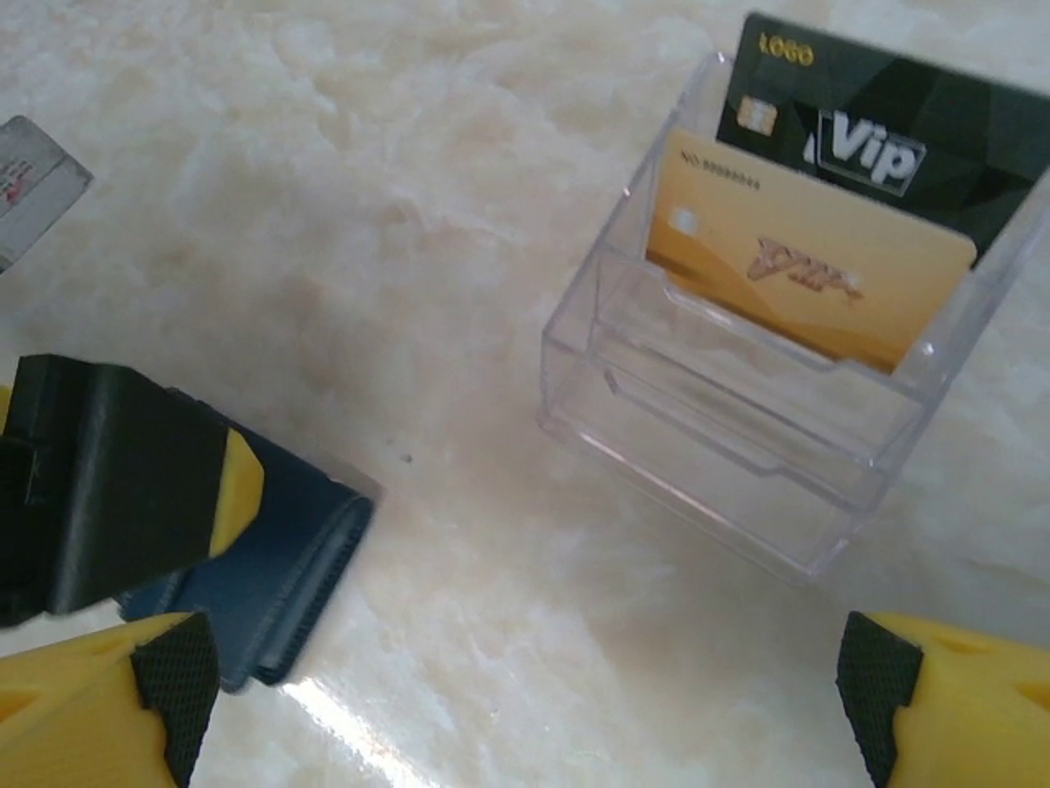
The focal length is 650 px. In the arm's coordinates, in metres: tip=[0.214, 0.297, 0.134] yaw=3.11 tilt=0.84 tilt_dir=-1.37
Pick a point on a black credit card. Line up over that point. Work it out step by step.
Black credit card: at (939, 143)
Spot straight below the gripper: (623, 642)
Offset right in the image ≈ 0.097 m
Offset up in the image ≈ 0.122 m
Image right, in the arm's axes = (cos(yaw), sin(yaw)) = (cos(3.11), sin(3.11)) = (-1.000, 0.032)
Image up, in the arm's axes = (-sin(yaw), cos(yaw)) = (-0.032, -1.000)
Move = offset right × image right + offset up × image up = 0.097 × (-1.000, 0.032) + 0.122 × (-0.032, -1.000) = (-0.101, -0.119) m
Goal = tip + move = (0.214, 0.297) + (-0.101, -0.119) = (0.113, 0.178) m
Distance to move = √((-0.101)² + (-0.119)²) = 0.156 m
Lined up to begin with (within 0.02 m)? 0.156 ≥ 0.02, so no
